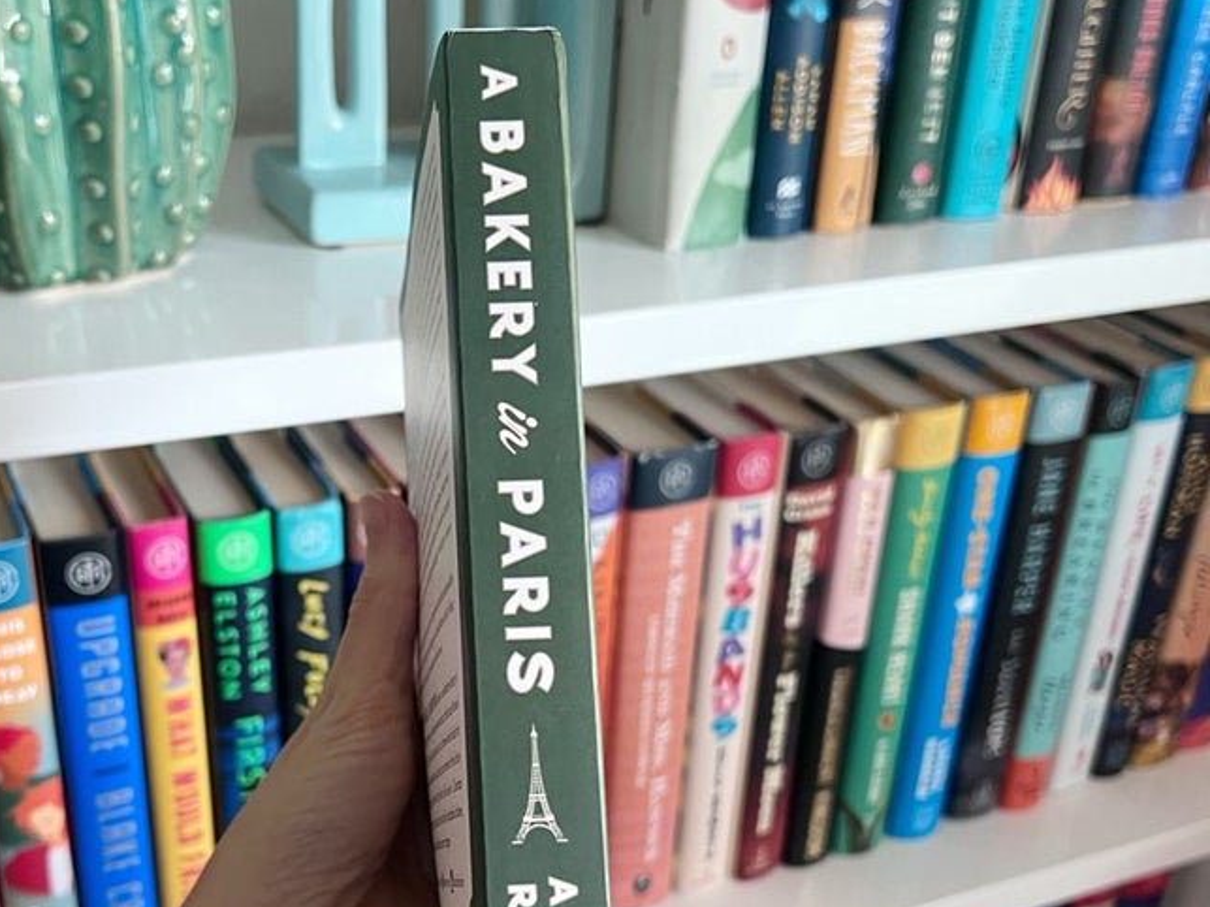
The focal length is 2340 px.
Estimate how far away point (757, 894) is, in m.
1.189
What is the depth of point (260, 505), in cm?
100.1
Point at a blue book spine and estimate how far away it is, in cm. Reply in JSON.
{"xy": [100, 747], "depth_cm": 101.6}
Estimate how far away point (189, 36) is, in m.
0.897
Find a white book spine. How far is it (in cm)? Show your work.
Location: (1116, 593)
Edge pixels: (1060, 789), (1162, 420)
Size in pixels = sqrt((1162 - 1060)^2 + (789 - 420)^2) = 383 px
Real size ≈ 19.6 cm
Depth = focal length * real size / size in pixels = 2340 * 19.6 / 383 = 119.7 cm
